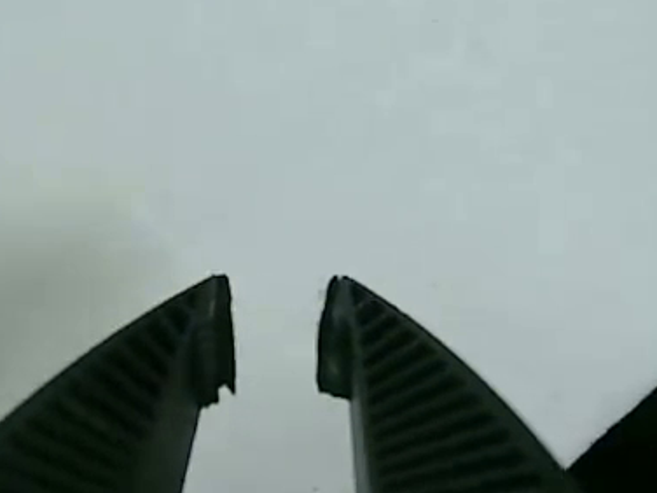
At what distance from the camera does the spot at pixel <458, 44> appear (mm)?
195 millimeters
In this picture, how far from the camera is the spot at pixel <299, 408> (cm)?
21.9 centimeters
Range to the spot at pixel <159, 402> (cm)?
10.3 centimeters
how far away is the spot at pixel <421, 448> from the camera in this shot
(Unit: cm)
9.6 centimeters
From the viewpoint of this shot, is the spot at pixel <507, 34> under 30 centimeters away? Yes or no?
yes
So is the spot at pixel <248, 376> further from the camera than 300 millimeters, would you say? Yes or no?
no
